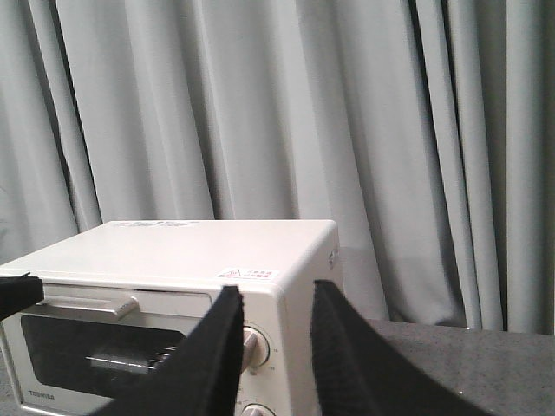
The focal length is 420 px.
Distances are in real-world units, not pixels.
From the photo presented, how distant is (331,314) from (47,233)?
999mm

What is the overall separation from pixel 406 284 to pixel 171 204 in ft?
1.48

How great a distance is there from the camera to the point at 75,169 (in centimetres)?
86.0

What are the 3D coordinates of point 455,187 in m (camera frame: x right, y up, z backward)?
(0.248, 0.016, -0.605)

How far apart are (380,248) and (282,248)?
309mm

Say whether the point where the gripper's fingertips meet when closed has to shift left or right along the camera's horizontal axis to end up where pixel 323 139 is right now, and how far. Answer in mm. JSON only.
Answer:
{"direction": "right", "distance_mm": 64}

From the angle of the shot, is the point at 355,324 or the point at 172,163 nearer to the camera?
the point at 355,324

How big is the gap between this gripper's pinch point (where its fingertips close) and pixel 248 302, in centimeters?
23.9

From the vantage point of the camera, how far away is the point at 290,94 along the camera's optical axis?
66.9 cm

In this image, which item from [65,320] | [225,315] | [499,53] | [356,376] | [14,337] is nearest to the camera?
[356,376]

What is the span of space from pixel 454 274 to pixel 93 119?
0.70 meters

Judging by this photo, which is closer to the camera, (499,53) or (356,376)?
(356,376)

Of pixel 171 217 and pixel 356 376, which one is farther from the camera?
pixel 171 217

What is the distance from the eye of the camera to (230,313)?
0.307ft

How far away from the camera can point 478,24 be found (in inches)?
23.23

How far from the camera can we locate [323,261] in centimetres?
45.3

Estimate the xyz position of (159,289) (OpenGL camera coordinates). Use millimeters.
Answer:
(-111, -83, -390)

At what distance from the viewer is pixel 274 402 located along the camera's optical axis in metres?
0.36

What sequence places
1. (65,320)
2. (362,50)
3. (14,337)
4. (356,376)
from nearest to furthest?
(356,376) → (65,320) → (14,337) → (362,50)

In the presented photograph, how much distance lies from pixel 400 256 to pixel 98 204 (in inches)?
23.96

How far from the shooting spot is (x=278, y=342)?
0.35 meters

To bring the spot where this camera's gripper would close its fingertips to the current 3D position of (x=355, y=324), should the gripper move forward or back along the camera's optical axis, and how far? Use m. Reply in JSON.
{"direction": "back", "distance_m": 0.029}

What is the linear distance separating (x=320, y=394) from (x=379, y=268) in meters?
0.62

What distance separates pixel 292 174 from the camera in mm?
726

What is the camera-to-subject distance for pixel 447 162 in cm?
60.6

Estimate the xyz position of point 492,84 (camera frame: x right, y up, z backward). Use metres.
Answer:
(0.296, 0.160, -0.601)

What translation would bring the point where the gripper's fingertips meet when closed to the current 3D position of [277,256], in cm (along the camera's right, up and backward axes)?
(-0.4, -2.5, -29.6)
